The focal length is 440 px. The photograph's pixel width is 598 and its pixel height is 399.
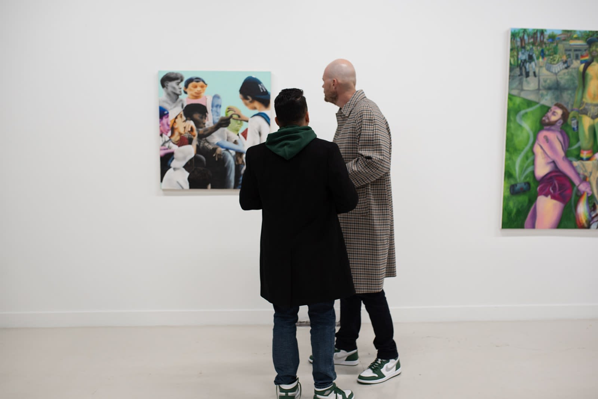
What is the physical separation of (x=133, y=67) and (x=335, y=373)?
2.29m

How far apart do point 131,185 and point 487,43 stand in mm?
2605

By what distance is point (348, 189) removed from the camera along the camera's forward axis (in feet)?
5.88

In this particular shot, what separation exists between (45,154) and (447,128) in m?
2.74

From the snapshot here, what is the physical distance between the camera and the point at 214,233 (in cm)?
303

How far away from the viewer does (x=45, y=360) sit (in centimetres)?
248

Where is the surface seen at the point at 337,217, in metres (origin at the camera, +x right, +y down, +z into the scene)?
(0.17, 0.08, 1.95)

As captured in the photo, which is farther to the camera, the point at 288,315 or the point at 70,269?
the point at 70,269

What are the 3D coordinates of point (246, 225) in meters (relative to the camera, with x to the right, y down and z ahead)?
(-0.36, 0.18, 3.02)

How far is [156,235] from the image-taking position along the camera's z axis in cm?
302

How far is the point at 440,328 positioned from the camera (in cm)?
292

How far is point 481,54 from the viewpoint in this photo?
296 centimetres

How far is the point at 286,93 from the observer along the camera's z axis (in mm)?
1797

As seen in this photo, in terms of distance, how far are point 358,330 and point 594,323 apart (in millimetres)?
1791

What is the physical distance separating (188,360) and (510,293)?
2.22m

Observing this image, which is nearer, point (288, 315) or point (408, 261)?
point (288, 315)

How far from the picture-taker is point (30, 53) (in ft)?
9.50

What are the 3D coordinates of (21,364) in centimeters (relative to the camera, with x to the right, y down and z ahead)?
(-154, 92, 242)

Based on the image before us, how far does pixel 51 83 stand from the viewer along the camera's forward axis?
2.91 m

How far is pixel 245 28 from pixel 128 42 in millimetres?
782

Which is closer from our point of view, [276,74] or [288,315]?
[288,315]
